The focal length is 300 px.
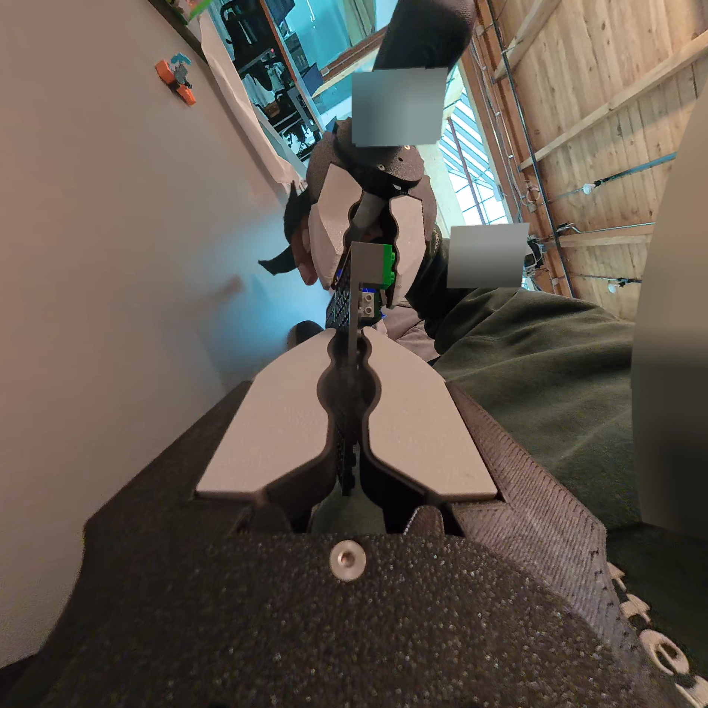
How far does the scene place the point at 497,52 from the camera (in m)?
4.16

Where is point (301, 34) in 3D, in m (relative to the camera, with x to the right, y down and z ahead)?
(-0.759, -4.606, 4.338)

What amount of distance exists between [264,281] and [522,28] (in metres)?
4.97

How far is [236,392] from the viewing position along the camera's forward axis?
89mm

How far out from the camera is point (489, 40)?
4191 mm

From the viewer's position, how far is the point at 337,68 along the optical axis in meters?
4.40

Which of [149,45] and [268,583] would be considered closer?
[268,583]

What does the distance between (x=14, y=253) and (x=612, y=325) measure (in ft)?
1.39

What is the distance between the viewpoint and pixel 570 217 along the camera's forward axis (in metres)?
4.26

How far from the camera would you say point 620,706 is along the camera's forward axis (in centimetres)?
3.7

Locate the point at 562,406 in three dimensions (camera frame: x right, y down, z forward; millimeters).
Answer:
(160, 41, 232)

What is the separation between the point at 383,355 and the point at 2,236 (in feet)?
0.53

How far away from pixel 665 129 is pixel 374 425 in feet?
13.57

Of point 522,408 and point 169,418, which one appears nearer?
point 169,418

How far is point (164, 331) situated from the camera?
182 millimetres

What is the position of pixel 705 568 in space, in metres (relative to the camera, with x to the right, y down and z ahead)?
(0.141, 0.086, 0.121)

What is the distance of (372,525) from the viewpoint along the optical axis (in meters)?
0.20

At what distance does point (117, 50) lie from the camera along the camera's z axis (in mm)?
257

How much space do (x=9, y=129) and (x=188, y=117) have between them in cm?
25.1

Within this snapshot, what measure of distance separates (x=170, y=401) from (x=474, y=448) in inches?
6.32

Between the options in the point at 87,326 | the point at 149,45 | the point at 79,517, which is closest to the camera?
the point at 79,517

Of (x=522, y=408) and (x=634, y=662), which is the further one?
(x=522, y=408)

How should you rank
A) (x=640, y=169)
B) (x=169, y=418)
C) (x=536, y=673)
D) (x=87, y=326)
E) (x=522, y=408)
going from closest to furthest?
(x=536, y=673)
(x=87, y=326)
(x=169, y=418)
(x=522, y=408)
(x=640, y=169)
